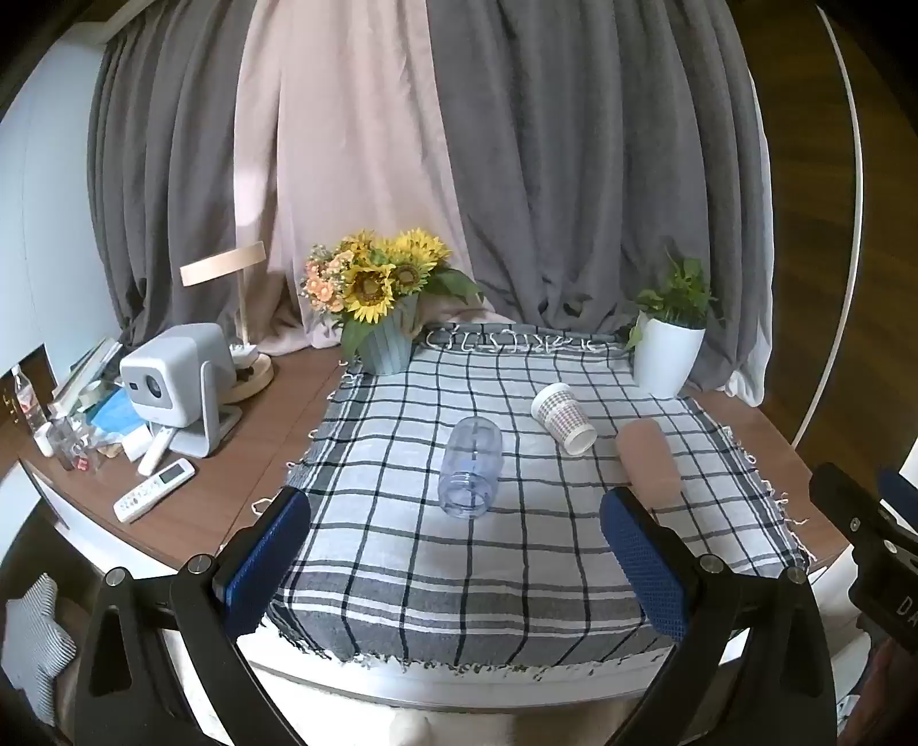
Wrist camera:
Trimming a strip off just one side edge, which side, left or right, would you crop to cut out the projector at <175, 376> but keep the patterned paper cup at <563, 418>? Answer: left
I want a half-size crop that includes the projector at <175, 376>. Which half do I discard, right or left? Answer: right
